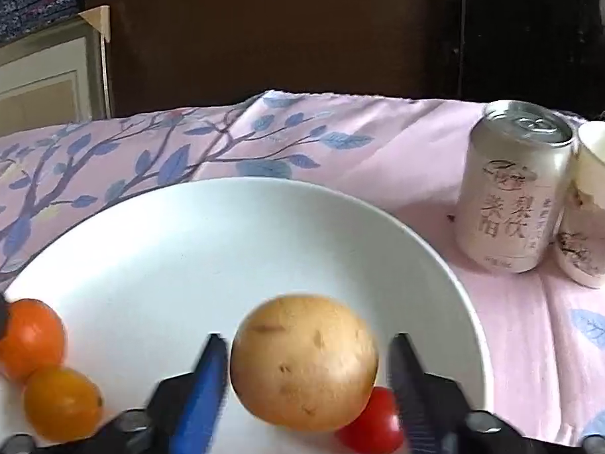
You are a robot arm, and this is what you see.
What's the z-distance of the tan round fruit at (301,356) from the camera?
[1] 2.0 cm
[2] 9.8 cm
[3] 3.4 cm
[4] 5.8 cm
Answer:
2
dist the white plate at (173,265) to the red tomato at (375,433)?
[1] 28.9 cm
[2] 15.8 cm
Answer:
2
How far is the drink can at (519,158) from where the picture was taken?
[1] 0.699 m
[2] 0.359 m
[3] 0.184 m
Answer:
3
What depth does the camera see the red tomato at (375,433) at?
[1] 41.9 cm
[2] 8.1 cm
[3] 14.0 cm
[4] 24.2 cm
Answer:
3
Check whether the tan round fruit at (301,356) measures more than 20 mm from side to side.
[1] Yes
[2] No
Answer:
1
